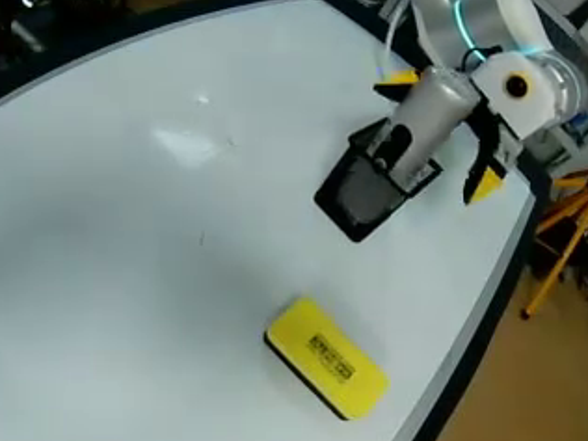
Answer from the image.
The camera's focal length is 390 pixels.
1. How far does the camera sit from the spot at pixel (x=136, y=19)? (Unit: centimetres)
51.2
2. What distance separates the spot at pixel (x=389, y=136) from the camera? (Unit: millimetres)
332
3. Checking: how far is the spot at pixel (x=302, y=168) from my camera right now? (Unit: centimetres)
44.6
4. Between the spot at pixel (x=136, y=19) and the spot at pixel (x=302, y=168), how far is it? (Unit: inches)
14.3
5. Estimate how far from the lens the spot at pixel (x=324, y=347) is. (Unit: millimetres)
311
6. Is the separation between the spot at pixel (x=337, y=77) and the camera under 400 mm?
No.
